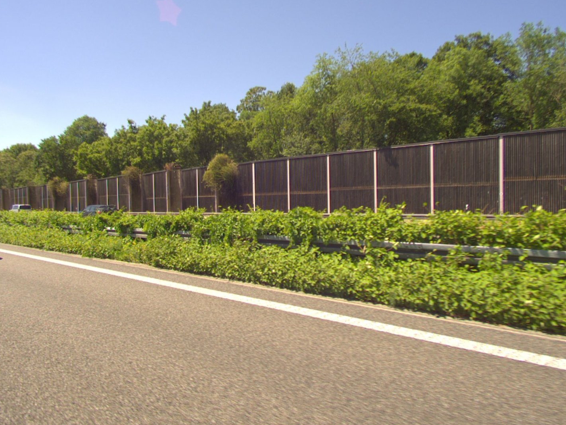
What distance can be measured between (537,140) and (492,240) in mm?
20577

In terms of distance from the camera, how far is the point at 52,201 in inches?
2523

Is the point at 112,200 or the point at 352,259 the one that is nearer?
the point at 352,259

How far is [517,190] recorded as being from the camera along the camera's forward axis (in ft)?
78.4

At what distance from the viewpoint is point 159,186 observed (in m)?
45.3

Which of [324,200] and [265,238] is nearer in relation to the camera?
[265,238]

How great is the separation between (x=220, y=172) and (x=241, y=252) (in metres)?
30.7

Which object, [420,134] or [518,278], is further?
[420,134]

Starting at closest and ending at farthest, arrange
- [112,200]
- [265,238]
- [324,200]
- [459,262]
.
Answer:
[459,262], [265,238], [324,200], [112,200]

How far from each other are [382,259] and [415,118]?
23.6m

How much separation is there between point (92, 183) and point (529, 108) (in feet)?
181

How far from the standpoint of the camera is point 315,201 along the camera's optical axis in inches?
1281

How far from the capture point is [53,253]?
13476 millimetres

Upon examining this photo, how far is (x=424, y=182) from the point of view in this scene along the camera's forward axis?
2706 centimetres

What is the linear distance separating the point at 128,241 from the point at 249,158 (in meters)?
32.0

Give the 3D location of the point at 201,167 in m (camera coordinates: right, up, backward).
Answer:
(-10.22, 5.42, -48.85)

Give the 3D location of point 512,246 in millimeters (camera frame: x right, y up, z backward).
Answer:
(3245, -465, -5818)

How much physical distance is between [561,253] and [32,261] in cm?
1228

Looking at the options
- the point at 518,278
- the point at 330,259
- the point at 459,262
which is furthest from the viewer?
the point at 330,259

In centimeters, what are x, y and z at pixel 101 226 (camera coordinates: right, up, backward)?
(-648, -47, -1380)

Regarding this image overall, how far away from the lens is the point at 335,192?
103 ft

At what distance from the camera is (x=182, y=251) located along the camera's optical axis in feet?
31.2

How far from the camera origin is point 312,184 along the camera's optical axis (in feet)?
107
